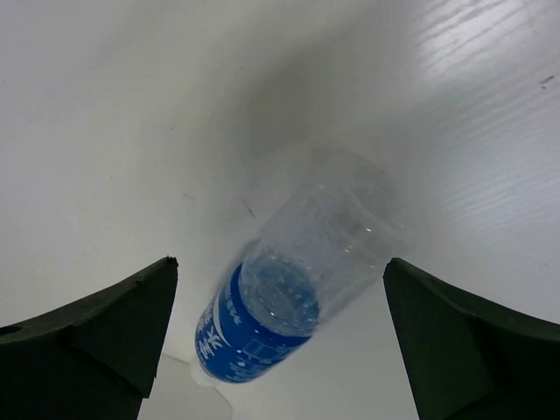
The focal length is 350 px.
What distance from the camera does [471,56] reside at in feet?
0.535

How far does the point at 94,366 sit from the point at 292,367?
0.785 feet

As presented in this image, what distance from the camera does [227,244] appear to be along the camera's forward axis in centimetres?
25.3

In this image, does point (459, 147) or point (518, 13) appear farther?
point (459, 147)

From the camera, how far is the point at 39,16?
210 mm

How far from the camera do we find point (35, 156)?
26.2cm

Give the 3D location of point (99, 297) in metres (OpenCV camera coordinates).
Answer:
(-0.054, 0.024, 0.099)

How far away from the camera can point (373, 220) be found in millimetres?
214

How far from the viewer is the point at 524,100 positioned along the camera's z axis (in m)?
0.166

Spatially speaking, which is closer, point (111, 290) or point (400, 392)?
point (111, 290)

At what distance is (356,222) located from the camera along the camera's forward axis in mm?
218

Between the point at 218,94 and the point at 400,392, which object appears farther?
the point at 400,392

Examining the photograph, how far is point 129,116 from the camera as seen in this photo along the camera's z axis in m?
0.225

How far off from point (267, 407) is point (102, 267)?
0.669 feet

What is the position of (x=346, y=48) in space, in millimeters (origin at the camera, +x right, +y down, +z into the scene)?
(31, -85, 175)

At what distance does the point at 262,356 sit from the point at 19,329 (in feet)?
0.499

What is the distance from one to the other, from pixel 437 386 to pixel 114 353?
9.1cm
